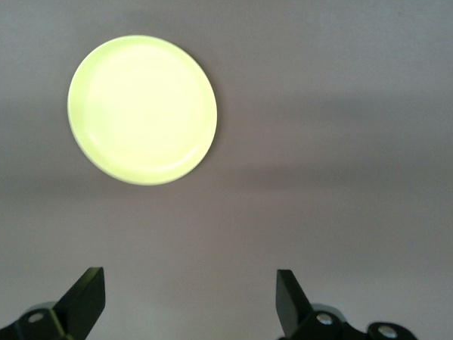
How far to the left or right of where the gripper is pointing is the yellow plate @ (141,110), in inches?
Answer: left 3.1 inches
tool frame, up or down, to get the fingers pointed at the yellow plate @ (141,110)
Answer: up
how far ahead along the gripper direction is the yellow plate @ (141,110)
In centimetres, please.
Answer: 23.0 centimetres
